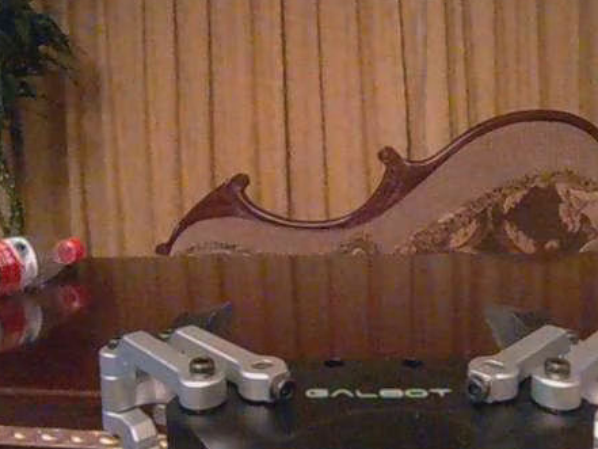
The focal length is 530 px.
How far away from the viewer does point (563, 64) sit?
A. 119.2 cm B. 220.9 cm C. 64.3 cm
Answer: B
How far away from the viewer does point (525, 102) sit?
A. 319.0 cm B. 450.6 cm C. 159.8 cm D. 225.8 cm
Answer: D
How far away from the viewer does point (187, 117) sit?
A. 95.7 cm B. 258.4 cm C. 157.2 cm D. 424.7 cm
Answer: B
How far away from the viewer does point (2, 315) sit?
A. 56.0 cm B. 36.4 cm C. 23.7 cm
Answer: A
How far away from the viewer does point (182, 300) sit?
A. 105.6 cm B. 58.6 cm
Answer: B
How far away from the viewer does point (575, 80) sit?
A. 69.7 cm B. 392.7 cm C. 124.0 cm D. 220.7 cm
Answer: D
